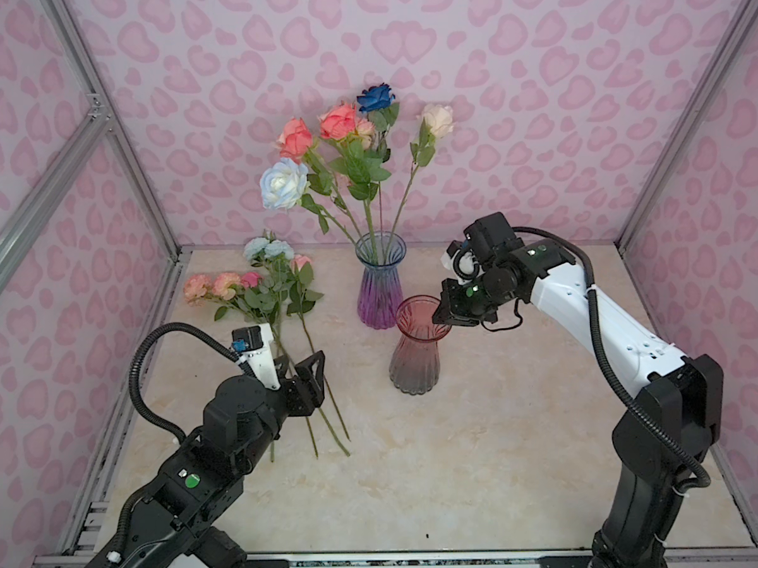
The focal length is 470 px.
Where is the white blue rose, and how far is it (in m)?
(282, 184), 0.704 m
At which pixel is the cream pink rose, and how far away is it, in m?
(437, 120), 0.868 m
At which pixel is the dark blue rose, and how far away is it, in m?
(378, 101), 0.870 m
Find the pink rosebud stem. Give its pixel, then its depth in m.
(303, 299), 1.106 m
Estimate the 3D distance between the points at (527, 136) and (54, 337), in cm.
101.5
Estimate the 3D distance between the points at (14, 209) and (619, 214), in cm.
127.6
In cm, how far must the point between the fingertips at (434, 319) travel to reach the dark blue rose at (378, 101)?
41.4
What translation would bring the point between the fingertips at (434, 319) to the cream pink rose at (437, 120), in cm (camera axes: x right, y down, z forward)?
0.7, -36.5, 1.7
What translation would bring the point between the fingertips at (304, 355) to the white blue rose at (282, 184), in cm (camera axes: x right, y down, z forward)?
-2.6, -26.1, -3.9
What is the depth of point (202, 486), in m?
0.525
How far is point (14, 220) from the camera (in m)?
0.729
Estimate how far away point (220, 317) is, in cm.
108.9
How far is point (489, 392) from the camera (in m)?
0.968
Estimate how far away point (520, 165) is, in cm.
108.9
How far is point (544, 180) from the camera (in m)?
1.123
